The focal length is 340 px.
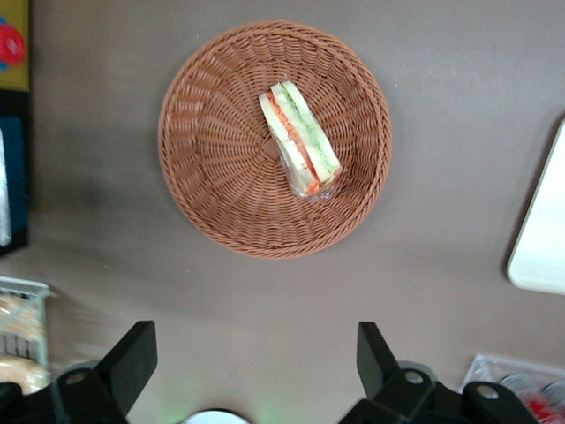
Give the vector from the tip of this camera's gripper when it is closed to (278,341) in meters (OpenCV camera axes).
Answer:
(0.001, 0.160, 0.419)

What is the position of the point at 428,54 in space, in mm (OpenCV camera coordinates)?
(183, -207, 434)

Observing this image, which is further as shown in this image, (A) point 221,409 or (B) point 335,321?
(A) point 221,409

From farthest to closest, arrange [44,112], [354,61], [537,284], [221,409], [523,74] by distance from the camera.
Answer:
1. [221,409]
2. [537,284]
3. [44,112]
4. [523,74]
5. [354,61]

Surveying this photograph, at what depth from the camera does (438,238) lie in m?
0.509

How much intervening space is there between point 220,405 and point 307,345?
8.45 inches

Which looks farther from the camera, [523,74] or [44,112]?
[44,112]

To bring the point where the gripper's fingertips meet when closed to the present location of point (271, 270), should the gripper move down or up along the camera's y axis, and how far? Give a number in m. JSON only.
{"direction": "down", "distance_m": 0.033}

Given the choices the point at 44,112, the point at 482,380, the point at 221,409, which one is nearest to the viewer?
the point at 44,112

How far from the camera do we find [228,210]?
0.496 meters

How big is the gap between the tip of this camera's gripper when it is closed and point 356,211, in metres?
0.305

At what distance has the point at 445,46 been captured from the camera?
430 mm

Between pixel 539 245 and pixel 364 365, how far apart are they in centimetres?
50.0

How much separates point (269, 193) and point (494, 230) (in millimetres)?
335

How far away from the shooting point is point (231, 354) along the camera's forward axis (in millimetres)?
597

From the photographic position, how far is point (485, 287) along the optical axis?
53.0 cm

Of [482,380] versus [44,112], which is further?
[482,380]

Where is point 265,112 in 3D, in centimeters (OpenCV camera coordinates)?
(-2.4, -12.6, 41.4)

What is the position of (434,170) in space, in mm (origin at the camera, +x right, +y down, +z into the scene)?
(210, -65, 478)

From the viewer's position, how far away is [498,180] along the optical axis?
478mm

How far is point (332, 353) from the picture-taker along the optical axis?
0.585 meters

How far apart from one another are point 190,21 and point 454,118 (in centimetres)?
36.8

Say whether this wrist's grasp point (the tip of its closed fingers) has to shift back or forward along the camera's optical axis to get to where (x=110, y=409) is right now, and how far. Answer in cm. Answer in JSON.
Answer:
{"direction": "back", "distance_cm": 7.7}

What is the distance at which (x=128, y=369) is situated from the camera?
12.2 centimetres

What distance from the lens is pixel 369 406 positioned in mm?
86

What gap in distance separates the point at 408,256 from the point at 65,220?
53.4cm

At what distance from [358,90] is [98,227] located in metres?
0.434
